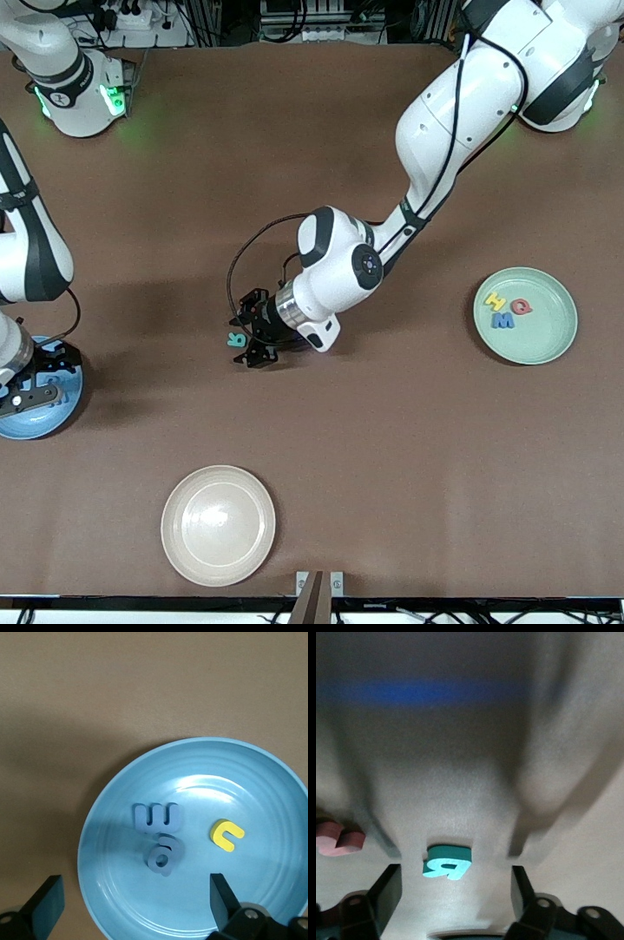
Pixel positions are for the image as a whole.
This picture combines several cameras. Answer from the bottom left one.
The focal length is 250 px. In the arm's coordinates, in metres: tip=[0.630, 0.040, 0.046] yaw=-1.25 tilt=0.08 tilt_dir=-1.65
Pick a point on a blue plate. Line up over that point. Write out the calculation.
Blue plate: at (280, 793)
Where the gripper would land: (136, 850)
Offset right in the picture ≈ 0.121 m
Offset up in the picture ≈ 0.046 m
Picture right, in the arm's axes = (cos(yaw), sin(yaw)) = (cos(-1.25), sin(-1.25)) = (0.315, -0.949)
Picture up, in the arm's axes = (-sin(yaw), cos(yaw)) = (0.949, 0.315)
Move = offset right × picture right + offset up × picture up = 0.121 × (0.315, -0.949) + 0.046 × (0.949, 0.315) = (0.082, -0.100) m
New position = tip + move = (0.630, 0.040) + (0.082, -0.100) = (0.712, -0.060) m
Distance to move = √(0.082² + (-0.100)²) = 0.129 m
Lined up before the move (within 0.02 m)? 0.129 ≥ 0.02, so no
